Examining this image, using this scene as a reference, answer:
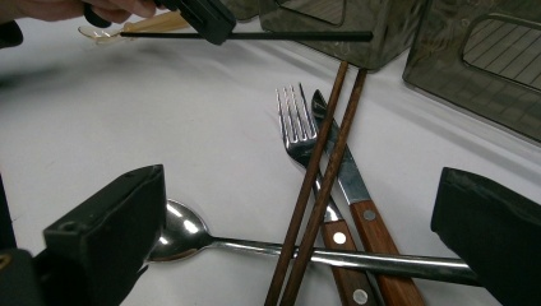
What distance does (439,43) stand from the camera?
0.583ft

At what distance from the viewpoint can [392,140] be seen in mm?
181

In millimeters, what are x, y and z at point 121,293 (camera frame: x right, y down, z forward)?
(-34, 33, 64)

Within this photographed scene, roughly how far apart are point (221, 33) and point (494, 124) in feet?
0.68

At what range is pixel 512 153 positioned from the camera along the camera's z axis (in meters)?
0.16

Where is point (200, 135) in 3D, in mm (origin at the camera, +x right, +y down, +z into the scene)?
(-51, -13, 206)

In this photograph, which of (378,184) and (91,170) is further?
(91,170)

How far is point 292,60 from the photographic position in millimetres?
258

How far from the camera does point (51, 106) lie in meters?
0.26

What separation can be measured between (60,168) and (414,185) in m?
0.24

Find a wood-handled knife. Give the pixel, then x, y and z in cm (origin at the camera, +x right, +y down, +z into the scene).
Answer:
(347, 177), at (4.5, 1.4, 16.0)

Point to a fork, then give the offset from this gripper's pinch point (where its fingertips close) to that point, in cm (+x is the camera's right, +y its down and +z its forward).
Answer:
(296, 125), offset (1.0, -2.6, 8.8)

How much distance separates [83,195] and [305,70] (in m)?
0.20

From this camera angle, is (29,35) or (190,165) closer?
(190,165)

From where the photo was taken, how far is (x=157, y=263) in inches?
5.74

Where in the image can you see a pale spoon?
(143, 24)

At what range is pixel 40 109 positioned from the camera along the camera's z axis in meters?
0.26

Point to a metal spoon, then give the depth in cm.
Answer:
(184, 235), 14.6 cm

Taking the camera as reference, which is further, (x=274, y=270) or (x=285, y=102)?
(x=285, y=102)

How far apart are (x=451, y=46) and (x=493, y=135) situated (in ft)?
0.20

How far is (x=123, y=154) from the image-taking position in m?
0.20
